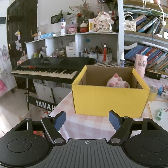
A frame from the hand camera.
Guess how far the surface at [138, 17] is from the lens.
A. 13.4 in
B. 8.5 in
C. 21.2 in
C. 21.2 in

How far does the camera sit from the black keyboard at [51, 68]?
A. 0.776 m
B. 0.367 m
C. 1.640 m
A. 0.776 m

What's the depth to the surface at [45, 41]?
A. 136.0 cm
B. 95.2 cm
B. 95.2 cm

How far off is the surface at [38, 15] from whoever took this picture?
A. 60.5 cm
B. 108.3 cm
B. 108.3 cm

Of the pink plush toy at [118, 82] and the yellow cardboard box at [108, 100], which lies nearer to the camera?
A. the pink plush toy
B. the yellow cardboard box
B. the yellow cardboard box

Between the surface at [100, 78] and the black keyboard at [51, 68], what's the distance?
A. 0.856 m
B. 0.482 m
B. 0.482 m

